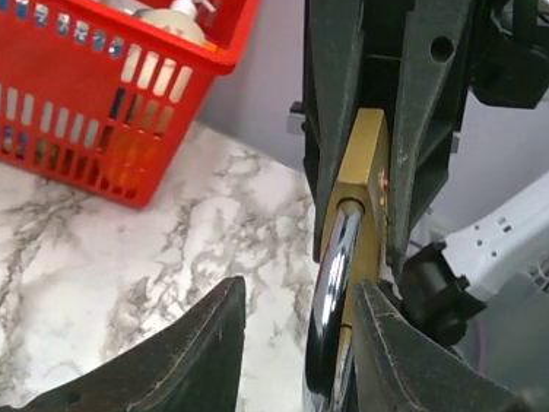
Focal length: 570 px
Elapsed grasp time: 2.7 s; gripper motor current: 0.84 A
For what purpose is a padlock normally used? Securing gates, lockers or chains.
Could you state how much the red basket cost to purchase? The purchase price of the basket cannot be determined from the photo.
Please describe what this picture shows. A brass-coloured padlock with a shiny metal shackle is held by a black gripper above a white marble-patterned surface, with a red plastic basket of assorted items and part of a white robotic arm also in view.
Assess if pixel (154, 126) is at a larger distance from the camera than the shackle located at (332, 281). Yes or no? Yes.
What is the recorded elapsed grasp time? The recorded elapsed grasp time is 2.7 s.
